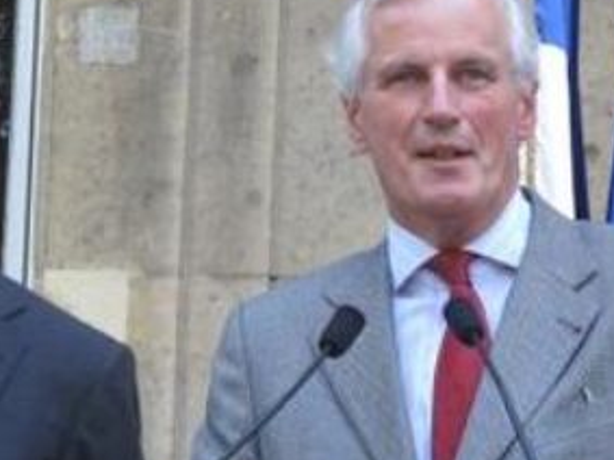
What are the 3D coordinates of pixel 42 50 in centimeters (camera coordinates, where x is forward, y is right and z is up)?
(629, -45, 31)

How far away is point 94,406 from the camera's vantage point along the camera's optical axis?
4.50 metres

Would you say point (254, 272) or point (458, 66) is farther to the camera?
point (254, 272)

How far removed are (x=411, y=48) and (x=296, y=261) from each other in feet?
6.90

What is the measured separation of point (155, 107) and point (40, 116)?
0.72 ft

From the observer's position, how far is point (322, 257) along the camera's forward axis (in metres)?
6.11

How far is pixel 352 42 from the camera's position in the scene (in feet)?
13.5

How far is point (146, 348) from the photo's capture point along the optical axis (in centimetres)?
610

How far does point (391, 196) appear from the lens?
4.09 metres

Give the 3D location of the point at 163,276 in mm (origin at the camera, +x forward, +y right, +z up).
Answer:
(6108, -238, -78)

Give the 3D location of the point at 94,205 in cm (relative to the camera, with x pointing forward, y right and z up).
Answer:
(617, -36, 4)

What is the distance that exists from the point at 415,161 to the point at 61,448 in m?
0.70

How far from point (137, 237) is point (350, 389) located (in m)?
2.11

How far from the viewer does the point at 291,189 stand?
6.13 m

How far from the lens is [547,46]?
5.33 m

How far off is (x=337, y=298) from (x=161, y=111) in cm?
206

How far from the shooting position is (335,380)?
407cm

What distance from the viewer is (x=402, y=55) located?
403cm

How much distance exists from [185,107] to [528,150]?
113cm

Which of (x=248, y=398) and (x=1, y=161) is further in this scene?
(x=1, y=161)
